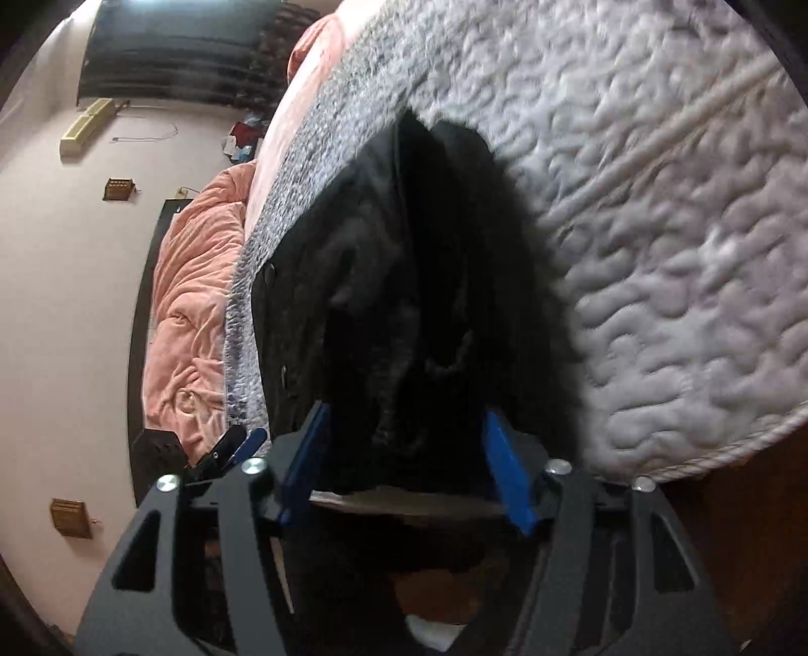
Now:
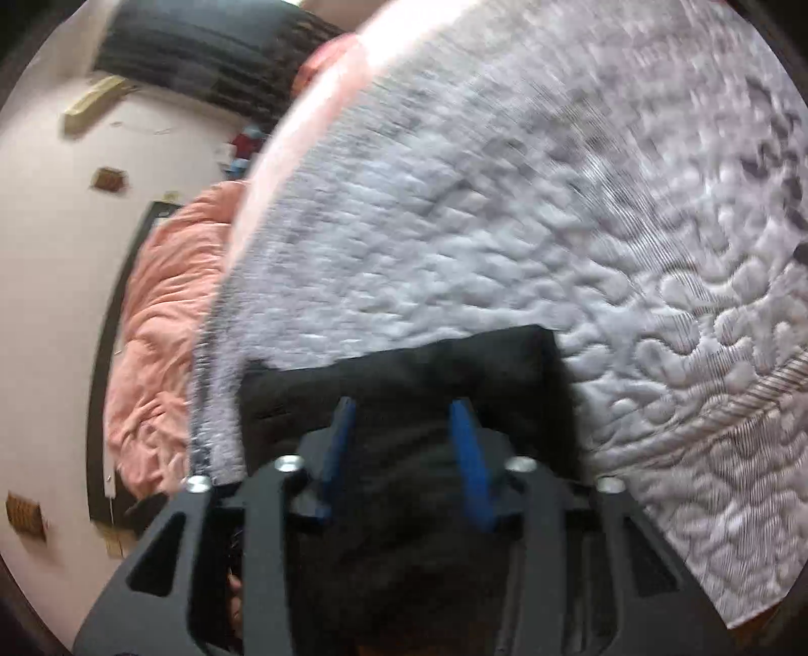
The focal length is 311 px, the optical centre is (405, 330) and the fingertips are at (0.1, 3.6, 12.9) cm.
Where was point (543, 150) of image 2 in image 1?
[468, 39]
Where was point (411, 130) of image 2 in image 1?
[381, 64]
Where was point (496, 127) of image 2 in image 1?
[436, 38]
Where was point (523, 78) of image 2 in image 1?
[455, 4]
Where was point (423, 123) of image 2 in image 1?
[388, 56]
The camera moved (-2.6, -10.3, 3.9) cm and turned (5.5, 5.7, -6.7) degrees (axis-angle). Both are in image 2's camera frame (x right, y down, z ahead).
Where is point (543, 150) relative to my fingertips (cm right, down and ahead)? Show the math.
In image 1: (468, 39)
Lens distortion: too large to triangulate
Estimated depth ≈ 15.0 cm
Right of the camera ≈ 8.3 cm
Down from the camera ≈ -10.9 cm
Offset = (right, down, depth) − fingertips = (8.3, -10.9, 15.0) − (0.1, 3.6, 12.9) = (8.2, -14.5, 2.1) cm
Is that point where the fingertips would close? no
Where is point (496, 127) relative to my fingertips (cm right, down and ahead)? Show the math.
In image 1: (436, 38)
Lens distortion: too large to triangulate
Estimated depth ≈ 17.8 cm
Right of the camera ≈ 6.4 cm
Down from the camera ≈ -14.4 cm
Offset = (right, down, depth) − fingertips = (6.4, -14.4, 17.8) − (0.1, 3.6, 12.9) = (6.3, -18.0, 4.9) cm
Is that point where the fingertips would close? no
